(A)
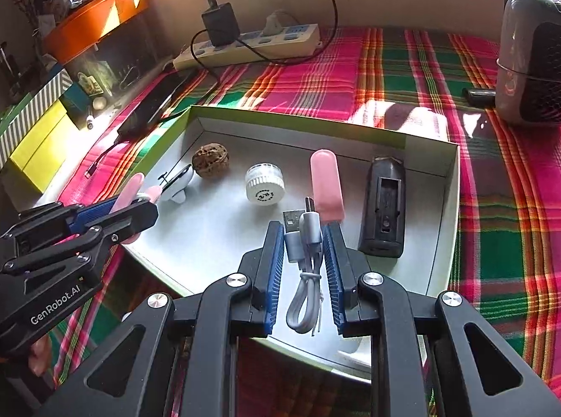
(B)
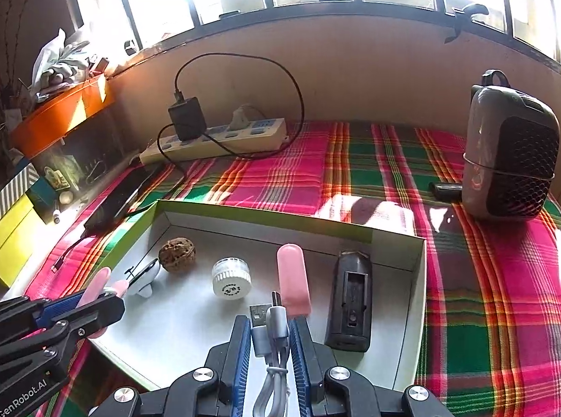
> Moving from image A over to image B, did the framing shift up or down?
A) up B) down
A
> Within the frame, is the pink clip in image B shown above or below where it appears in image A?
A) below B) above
A
